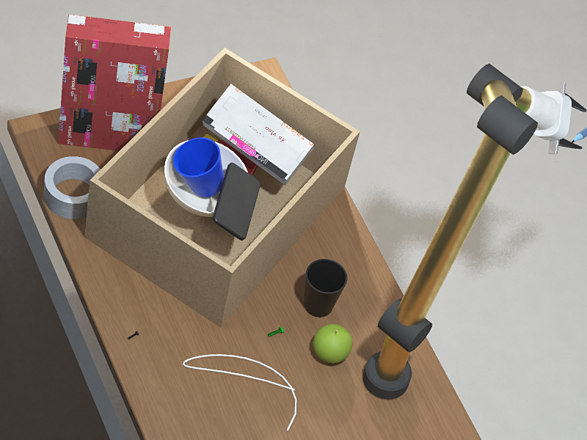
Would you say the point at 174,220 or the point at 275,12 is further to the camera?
the point at 275,12

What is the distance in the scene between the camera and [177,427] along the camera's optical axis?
3.09 metres

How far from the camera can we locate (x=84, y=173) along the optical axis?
10.961ft

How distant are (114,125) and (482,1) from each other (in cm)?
166.8

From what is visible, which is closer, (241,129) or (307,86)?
(241,129)

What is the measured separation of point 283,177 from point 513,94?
0.52 metres

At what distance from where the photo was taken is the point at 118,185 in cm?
326.2

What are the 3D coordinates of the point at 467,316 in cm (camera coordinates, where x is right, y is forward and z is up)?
(39.2, 416.4, -21.8)

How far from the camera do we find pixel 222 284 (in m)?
3.12

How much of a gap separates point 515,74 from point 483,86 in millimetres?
1694

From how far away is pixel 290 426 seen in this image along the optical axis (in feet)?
10.23

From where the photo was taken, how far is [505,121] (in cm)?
273.7

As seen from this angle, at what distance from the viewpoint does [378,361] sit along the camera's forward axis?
3.15m

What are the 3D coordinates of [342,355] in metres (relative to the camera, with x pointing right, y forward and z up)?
(0.084, 3.171, -0.233)

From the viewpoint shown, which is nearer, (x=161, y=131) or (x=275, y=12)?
(x=161, y=131)

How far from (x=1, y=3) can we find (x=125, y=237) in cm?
148.3

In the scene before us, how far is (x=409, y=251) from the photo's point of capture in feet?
13.94
